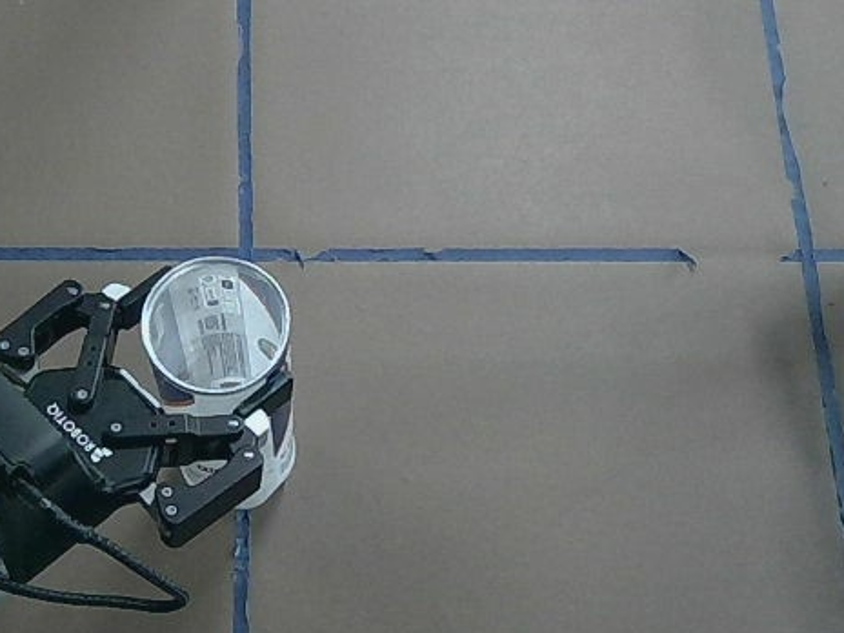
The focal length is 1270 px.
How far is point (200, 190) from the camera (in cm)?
91.5
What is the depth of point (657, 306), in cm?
88.8
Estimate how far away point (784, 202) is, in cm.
91.4
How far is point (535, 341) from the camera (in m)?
0.877
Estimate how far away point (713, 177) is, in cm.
92.7
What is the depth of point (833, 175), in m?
0.926
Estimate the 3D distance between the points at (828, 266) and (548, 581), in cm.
31.0
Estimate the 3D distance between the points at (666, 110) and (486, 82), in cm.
13.4
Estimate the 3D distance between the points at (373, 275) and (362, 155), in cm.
9.9
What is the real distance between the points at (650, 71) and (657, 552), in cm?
36.9
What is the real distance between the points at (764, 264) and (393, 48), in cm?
31.4
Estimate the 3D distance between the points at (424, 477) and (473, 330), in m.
0.116
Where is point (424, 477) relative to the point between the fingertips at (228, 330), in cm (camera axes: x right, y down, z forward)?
12.4, 8.7, 16.7
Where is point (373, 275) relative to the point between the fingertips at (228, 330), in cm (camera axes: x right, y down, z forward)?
9.4, -5.2, 22.2
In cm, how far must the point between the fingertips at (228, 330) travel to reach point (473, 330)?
26.7
